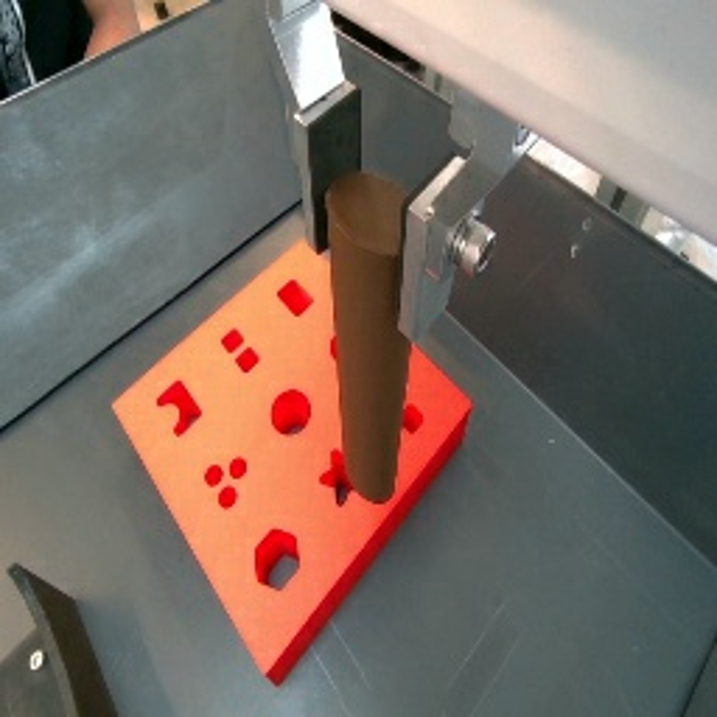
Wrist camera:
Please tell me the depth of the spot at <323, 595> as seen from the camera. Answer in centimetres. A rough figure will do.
about 31 cm
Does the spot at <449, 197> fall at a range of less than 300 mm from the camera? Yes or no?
yes
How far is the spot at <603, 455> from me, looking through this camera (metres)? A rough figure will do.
about 0.40 m
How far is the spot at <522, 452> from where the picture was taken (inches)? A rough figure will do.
about 16 in
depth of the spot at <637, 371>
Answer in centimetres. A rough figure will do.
about 36 cm
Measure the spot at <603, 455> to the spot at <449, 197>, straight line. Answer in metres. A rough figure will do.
about 0.37 m
